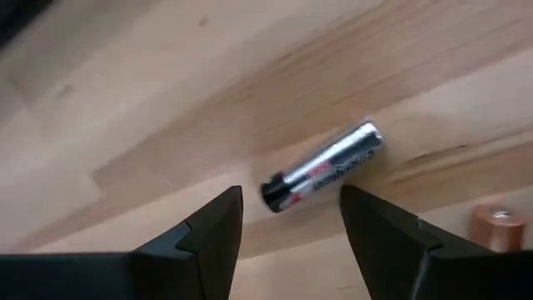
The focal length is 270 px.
From fingertips to the battery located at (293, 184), what's the distance?
Answer:
0.8 cm
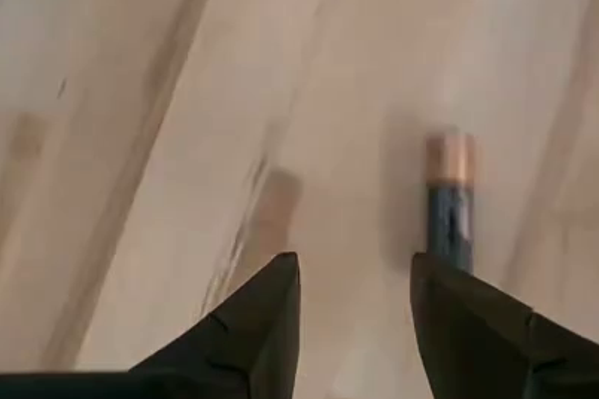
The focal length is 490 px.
From fingertips to the black copper-ended battery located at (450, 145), what's the distance?
Answer:
6.5 cm
